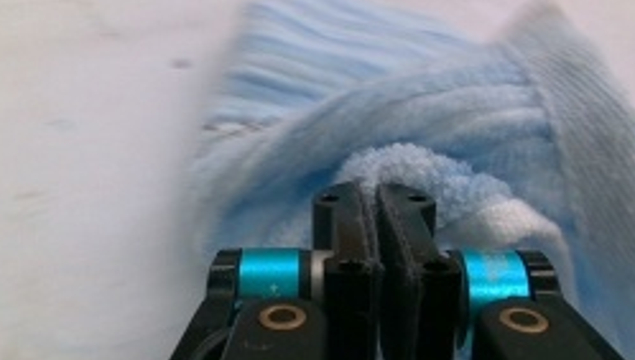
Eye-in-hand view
Where along the depth axis is point 47,77, counting from the camera? Use centimeters.

21.4

What depth does the camera see point 72,246 at? Use centimeters.

16.1

Depth difference? point 266,1 vs. point 501,317. Use centimeters.

20.9

What's the z-distance of point 144,345 from the camera? Use centimeters.

14.3

depth of point 65,157
Use centimeters.

18.6

Estimate how far from the lens point 11,348 is. Use centimeters.

13.6

